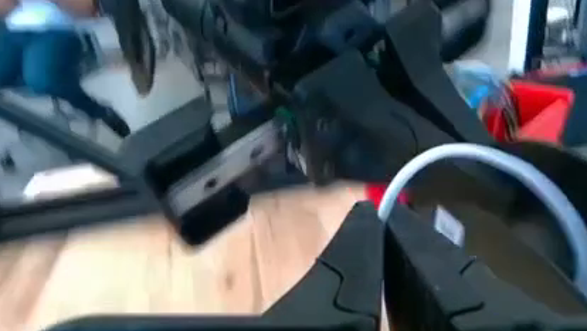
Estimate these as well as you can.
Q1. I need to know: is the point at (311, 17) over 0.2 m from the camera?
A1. No.

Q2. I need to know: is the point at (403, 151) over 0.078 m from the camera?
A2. Yes.

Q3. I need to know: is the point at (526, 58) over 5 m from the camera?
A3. No.

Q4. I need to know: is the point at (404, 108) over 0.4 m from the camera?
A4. No.

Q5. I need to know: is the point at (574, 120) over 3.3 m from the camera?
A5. No.

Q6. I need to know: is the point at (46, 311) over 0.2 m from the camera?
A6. Yes.

